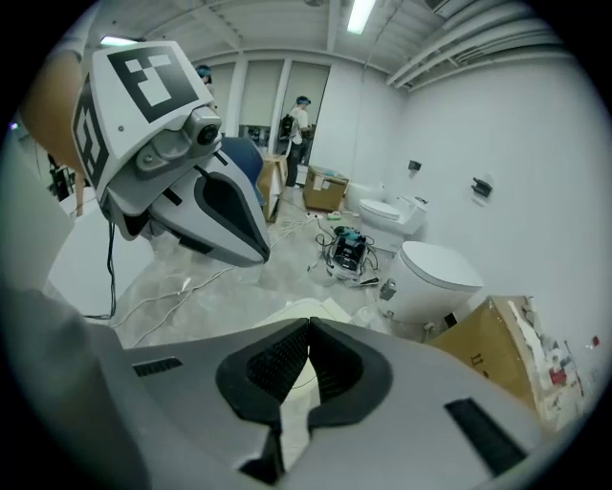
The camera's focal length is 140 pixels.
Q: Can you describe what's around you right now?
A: I'm in a bright, white-walled room with pipes along the ceiling and white toilets along the right side. Cardboard boxes and a heap of cables and equipment sit on the floor, and a person is standing near the back. Another gripper with black-and-white markers on it is close by on my left.
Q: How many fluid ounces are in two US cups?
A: 16 fluid ounces
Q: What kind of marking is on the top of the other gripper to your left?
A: A black-and-white square fiducial marker
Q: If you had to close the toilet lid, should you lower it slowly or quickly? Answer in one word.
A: Slowly
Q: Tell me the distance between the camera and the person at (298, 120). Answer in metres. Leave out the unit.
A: 2.04
